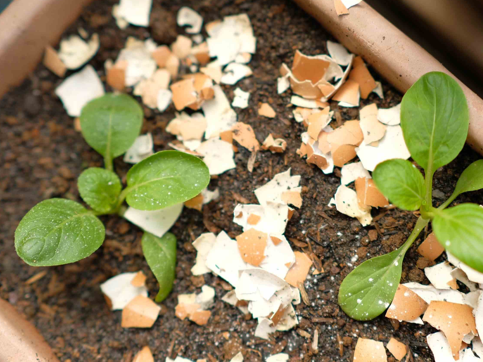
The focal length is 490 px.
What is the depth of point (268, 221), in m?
0.190
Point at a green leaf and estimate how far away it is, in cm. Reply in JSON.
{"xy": [435, 120], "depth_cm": 16.8}
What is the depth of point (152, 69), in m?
0.223
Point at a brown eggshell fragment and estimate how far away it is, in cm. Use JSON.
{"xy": [451, 322], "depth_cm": 17.1}
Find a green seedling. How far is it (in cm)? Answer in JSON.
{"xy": [413, 193], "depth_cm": 16.3}
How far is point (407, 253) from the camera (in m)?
0.184
